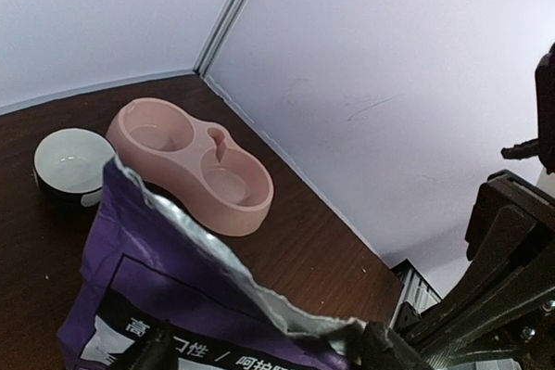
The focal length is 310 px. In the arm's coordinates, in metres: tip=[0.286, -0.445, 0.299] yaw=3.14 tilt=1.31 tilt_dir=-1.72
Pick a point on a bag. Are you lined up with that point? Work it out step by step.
Bag: at (154, 268)
Where the gripper would land, going straight down: (224, 364)
Error right in the image ≈ -0.040 m
Error up in the image ≈ 0.021 m
Image right, in the arm's axes = (cos(yaw), sin(yaw)) = (cos(3.14), sin(3.14)) = (-1.000, 0.002)
Image up, in the arm's axes = (-sin(yaw), cos(yaw)) = (-0.002, -1.000)
Move = error right × image right + error up × image up = -0.040 × (-1.000, 0.002) + 0.021 × (-0.002, -1.000) = (0.040, -0.021) m
Goal = tip + move = (0.286, -0.445) + (0.040, -0.021) = (0.326, -0.466) m
Distance to move = √(0.040² + (-0.021)²) = 0.045 m
Lined up (within 0.02 m)? 0.045 ≥ 0.02, so no
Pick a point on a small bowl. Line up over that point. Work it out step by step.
Small bowl: at (71, 157)
Where the gripper would land, going straight down: (224, 364)
Error right in the image ≈ -0.181 m
Error up in the image ≈ 0.267 m
Image right, in the arm's axes = (cos(yaw), sin(yaw)) = (cos(3.14), sin(3.14)) = (-1.000, 0.002)
Image up, in the arm's axes = (-sin(yaw), cos(yaw)) = (-0.002, -1.000)
Move = error right × image right + error up × image up = -0.181 × (-1.000, 0.002) + 0.267 × (-0.002, -1.000) = (0.180, -0.267) m
Goal = tip + move = (0.286, -0.445) + (0.180, -0.267) = (0.466, -0.712) m
Distance to move = √(0.180² + (-0.267)²) = 0.322 m
Lined up already (within 0.02 m)? 0.322 ≥ 0.02, so no
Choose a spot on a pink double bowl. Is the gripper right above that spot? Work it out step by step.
Pink double bowl: at (182, 154)
Where the gripper would land, going straight down: (224, 364)
Error right in the image ≈ -0.030 m
Error up in the image ≈ 0.338 m
Image right, in the arm's axes = (cos(yaw), sin(yaw)) = (cos(3.14), sin(3.14)) = (-1.000, 0.002)
Image up, in the arm's axes = (-sin(yaw), cos(yaw)) = (-0.002, -1.000)
Move = error right × image right + error up × image up = -0.030 × (-1.000, 0.002) + 0.338 × (-0.002, -1.000) = (0.029, -0.338) m
Goal = tip + move = (0.286, -0.445) + (0.029, -0.338) = (0.315, -0.783) m
Distance to move = √(0.029² + (-0.338)²) = 0.339 m
Lined up (within 0.02 m)? 0.339 ≥ 0.02, so no
